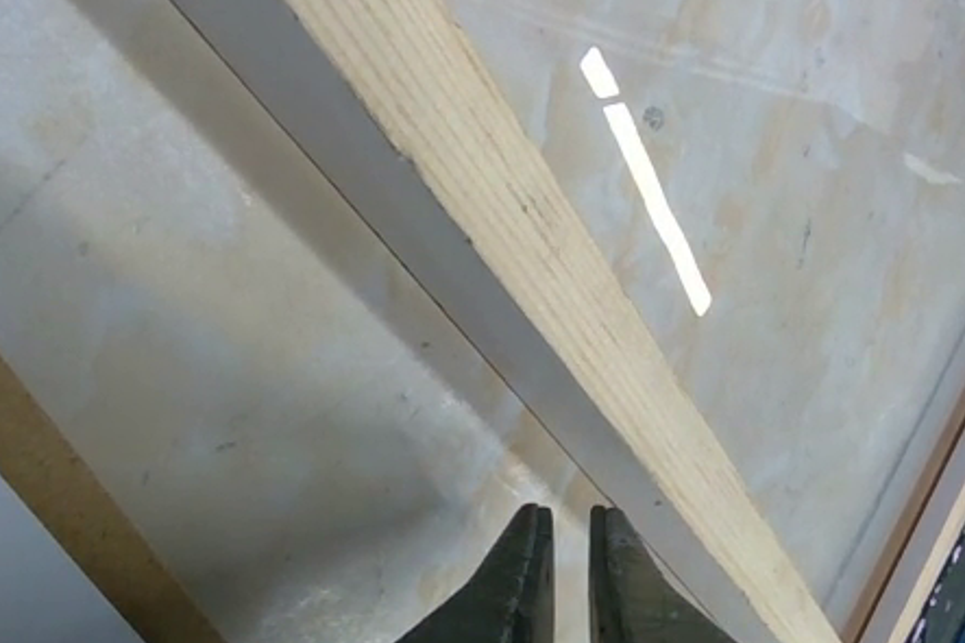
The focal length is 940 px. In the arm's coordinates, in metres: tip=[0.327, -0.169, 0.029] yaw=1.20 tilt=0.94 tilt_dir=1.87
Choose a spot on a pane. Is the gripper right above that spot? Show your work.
Pane: at (846, 38)
Spot straight below the gripper: (494, 498)
Offset right in the picture ≈ 0.107 m
Offset up in the picture ≈ 0.076 m
Picture right, in the arm's axes = (cos(yaw), sin(yaw)) = (cos(1.20), sin(1.20)) = (0.362, 0.932)
Picture up, in the arm's axes = (-sin(yaw), cos(yaw)) = (-0.932, 0.362)
Move = offset right · picture right + offset up · picture up = 0.107 · (0.362, 0.932) + 0.076 · (-0.932, 0.362) = (-0.032, 0.127) m
Target = tip + move = (0.327, -0.169) + (-0.032, 0.127) = (0.295, -0.042) m
Length of the move = √((-0.032)² + 0.127²) = 0.131 m
Lined up (within 0.02 m)? 0.131 ≥ 0.02, so no
